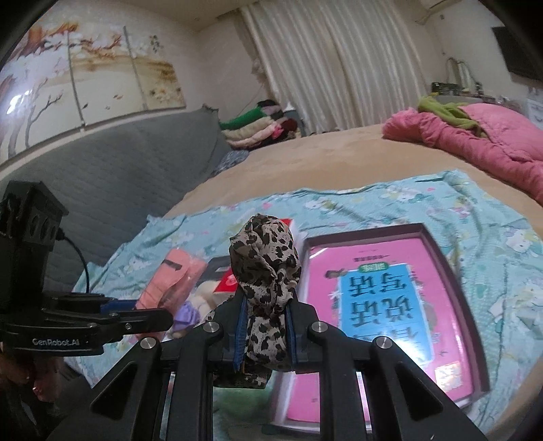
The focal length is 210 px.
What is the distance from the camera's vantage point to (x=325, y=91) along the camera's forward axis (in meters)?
2.191

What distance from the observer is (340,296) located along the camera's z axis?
0.271m

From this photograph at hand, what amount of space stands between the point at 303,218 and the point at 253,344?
44.0 centimetres

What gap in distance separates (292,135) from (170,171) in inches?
51.81

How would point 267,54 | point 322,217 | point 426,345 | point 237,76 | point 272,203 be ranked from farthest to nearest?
point 237,76, point 267,54, point 272,203, point 322,217, point 426,345

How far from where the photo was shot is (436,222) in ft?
1.042

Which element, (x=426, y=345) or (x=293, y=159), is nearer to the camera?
(x=426, y=345)

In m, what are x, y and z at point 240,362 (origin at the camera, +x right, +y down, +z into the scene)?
(-0.011, 0.050, 0.069)

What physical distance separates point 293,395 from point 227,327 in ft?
0.550

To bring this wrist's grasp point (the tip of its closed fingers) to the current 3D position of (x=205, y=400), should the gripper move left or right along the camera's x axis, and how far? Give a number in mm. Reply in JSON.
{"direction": "left", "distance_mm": 19}

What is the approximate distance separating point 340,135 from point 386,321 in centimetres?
142.0

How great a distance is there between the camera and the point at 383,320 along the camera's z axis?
0.215 metres

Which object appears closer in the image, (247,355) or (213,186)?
(247,355)

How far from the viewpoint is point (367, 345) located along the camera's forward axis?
0.069 m

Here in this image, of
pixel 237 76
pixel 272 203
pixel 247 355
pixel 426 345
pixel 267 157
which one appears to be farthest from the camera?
pixel 237 76

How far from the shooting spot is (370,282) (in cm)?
27.2

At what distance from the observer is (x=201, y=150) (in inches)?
56.08

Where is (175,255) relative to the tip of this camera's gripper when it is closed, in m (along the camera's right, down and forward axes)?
(-0.081, -0.017, 0.039)

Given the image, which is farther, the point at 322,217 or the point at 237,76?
the point at 237,76

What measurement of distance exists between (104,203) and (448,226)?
3.604 ft

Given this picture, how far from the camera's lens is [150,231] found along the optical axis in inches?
29.36

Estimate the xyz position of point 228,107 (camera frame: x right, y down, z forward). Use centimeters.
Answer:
(-54.6, -173.6, 251.1)

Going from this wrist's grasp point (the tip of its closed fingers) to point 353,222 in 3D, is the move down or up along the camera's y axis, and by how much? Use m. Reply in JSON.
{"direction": "up", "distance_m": 0.057}

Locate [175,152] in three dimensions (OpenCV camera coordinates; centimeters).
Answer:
(-58.8, -51.0, 117.4)

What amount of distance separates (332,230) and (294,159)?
72.2 cm

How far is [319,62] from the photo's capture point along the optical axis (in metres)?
1.978

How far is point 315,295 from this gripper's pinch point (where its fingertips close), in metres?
0.182
